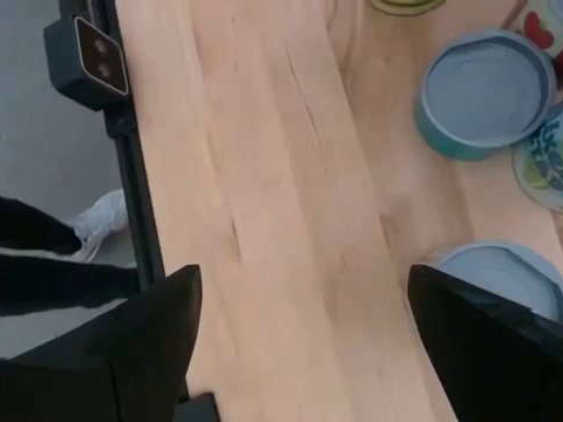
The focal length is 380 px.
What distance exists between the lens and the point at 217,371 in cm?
24.5

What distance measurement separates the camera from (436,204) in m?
0.231

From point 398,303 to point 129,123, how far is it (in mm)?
222

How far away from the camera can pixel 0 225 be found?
81.8cm

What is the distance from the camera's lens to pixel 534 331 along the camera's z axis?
0.067m

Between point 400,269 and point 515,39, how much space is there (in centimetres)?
13.8

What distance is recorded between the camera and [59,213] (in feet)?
3.954

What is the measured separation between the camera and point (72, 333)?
2.59 inches

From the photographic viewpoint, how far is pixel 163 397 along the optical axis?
7.8 cm

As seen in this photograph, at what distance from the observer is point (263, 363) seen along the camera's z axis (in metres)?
0.240

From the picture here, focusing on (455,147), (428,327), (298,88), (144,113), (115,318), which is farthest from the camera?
(144,113)

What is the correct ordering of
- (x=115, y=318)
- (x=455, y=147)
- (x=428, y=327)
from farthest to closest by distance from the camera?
(x=455, y=147) → (x=428, y=327) → (x=115, y=318)

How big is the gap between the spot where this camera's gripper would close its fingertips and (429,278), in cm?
3.1

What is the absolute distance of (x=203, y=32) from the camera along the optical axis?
274mm

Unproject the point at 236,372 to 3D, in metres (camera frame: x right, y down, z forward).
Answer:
(-0.029, 0.104, 0.243)

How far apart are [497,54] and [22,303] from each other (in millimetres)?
855

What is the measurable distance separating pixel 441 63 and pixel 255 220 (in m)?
0.143

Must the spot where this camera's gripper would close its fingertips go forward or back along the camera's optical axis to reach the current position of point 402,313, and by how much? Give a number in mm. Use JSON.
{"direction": "forward", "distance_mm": 119}

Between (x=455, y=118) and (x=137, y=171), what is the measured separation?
0.210 metres

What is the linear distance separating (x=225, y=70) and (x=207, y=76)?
0.047 feet

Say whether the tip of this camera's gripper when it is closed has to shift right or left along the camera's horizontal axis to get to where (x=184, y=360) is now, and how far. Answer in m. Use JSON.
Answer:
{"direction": "left", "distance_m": 0.032}

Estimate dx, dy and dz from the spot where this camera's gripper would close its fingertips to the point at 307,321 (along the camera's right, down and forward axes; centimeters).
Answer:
(0.8, 5.0, 12.9)

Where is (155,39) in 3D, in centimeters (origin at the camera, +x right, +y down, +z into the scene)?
(-9.4, -12.8, 28.1)

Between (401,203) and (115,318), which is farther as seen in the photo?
(401,203)

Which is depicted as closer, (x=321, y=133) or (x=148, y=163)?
(x=321, y=133)

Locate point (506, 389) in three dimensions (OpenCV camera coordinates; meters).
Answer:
(0.041, 0.033, 0.070)

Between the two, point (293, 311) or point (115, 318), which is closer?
point (115, 318)
